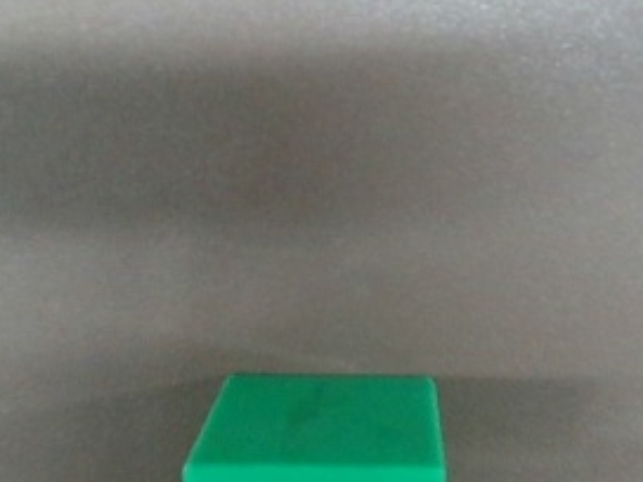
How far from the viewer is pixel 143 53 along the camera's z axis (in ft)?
0.472

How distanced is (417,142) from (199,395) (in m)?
0.056

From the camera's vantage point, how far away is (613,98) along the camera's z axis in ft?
0.461

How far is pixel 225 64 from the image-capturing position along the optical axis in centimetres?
14.3

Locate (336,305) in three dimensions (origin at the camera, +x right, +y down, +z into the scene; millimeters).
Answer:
(3, 11, 151)

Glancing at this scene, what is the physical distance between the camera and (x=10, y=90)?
146 millimetres

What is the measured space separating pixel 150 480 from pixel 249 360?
0.029 meters

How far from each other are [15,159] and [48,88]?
0.042ft

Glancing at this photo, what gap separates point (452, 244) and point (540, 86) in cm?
2.9

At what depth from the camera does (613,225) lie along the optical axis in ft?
0.476

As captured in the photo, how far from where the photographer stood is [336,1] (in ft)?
0.459

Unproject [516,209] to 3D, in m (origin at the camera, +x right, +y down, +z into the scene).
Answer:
(0.031, -0.005, 0.145)

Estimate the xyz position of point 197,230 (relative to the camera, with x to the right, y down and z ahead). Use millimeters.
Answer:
(-20, -2, 150)

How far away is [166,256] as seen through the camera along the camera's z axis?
151mm

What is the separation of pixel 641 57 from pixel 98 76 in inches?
3.33

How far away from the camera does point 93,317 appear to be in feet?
0.506

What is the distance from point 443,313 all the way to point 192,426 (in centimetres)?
4.7

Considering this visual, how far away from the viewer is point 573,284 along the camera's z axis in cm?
14.8
